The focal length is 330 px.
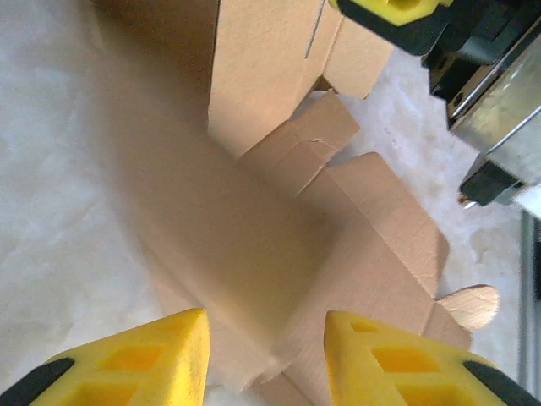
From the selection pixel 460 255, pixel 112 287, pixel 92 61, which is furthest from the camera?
pixel 460 255

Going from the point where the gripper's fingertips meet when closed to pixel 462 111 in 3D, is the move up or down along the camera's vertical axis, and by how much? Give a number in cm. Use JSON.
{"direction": "up", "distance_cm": 7.3}

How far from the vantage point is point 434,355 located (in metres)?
0.066

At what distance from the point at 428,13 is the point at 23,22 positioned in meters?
0.222

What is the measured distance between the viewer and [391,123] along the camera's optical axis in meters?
0.351

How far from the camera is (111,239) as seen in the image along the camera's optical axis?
0.181m

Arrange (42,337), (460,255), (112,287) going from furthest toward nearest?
1. (460,255)
2. (112,287)
3. (42,337)

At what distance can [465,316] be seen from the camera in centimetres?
29.4

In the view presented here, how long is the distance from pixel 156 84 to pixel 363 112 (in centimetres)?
20.3

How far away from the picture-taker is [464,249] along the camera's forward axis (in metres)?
0.338

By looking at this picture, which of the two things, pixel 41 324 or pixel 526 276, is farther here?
pixel 526 276

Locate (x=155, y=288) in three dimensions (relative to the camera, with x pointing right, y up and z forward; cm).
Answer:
(-6.0, -4.6, 18.3)

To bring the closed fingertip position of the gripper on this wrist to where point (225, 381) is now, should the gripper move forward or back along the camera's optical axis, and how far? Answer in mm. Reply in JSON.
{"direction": "forward", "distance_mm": 90}

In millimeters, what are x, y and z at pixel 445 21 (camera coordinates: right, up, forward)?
(61, 62, 112)

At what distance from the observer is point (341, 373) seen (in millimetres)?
77

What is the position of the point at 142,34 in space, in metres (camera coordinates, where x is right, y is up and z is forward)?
(-0.087, 0.122, 0.235)

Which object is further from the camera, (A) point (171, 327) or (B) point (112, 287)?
(B) point (112, 287)

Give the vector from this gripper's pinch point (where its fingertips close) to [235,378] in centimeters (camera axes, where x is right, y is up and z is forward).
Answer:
(-1.7, -6.3, 9.3)

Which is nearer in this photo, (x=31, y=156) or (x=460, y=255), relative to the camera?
(x=31, y=156)

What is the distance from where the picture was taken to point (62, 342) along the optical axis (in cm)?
15.5

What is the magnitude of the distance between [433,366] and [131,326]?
0.151m

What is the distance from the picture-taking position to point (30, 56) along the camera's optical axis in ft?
0.630

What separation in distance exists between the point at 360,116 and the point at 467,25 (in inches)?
8.85

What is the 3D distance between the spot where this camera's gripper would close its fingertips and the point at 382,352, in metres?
0.034

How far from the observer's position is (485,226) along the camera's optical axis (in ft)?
1.222

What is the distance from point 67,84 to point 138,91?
1.61 inches

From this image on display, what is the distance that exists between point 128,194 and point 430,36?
167mm
